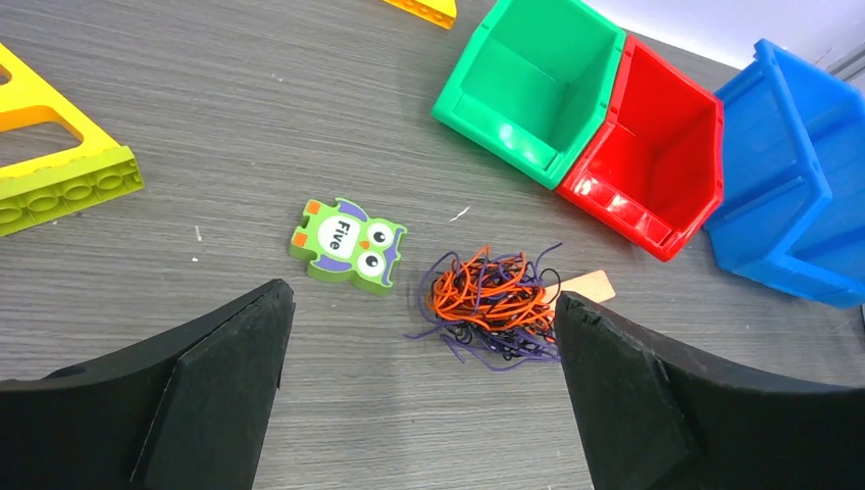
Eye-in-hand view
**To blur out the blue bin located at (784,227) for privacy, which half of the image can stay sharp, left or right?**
left

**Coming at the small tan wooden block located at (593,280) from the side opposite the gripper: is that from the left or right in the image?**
right

